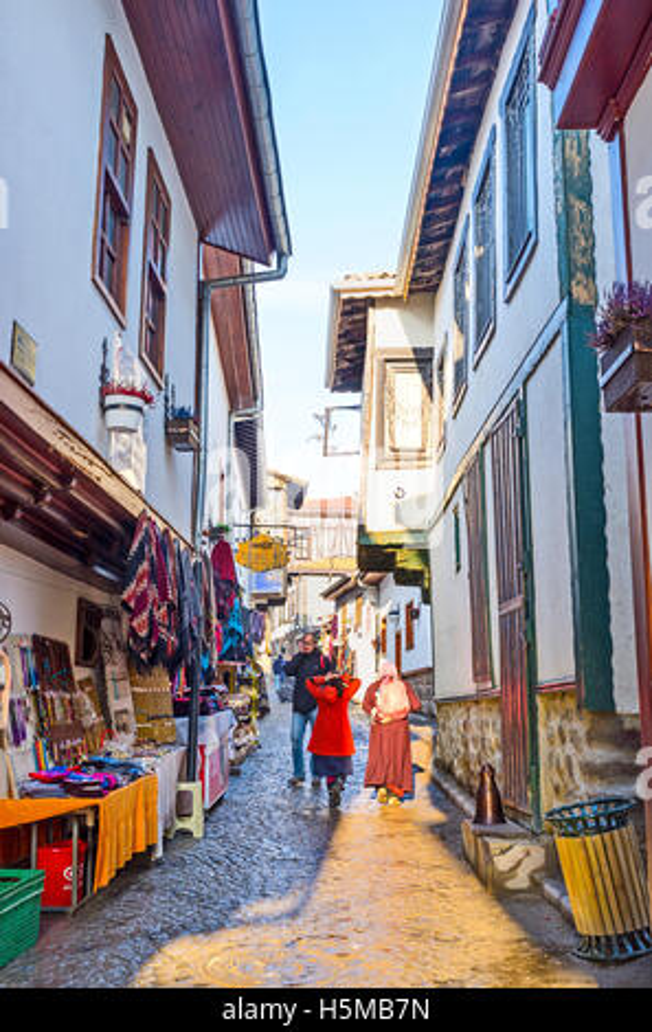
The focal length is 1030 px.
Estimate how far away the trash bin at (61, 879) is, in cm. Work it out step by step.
Endpoints: (62, 840), (62, 910)
Real size: about 38.9 cm
Apparent size = 910 - 840 = 70 px
Distance from the camera = focal length * real size / apparent size = 1030 * 38.9 / 70 = 572.4 cm
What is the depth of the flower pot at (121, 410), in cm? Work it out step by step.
Endpoints: (102, 409), (145, 409)
Real size: about 28.7 cm
Apparent size = 145 - 102 = 43 px
Distance from the camera = focal length * real size / apparent size = 1030 * 28.7 / 43 = 687.5 cm
